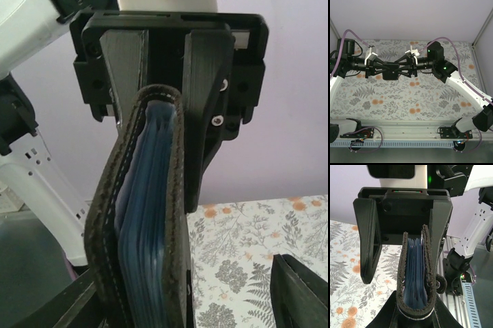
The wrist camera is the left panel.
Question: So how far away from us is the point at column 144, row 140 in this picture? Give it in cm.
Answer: Somewhere near 8.8 cm.

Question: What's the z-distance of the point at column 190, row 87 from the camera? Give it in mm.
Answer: Roughly 119 mm.

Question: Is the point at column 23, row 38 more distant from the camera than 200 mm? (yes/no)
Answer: yes

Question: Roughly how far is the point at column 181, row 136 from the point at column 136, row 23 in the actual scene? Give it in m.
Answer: Just about 0.078 m.

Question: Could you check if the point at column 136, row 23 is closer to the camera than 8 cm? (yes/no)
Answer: no

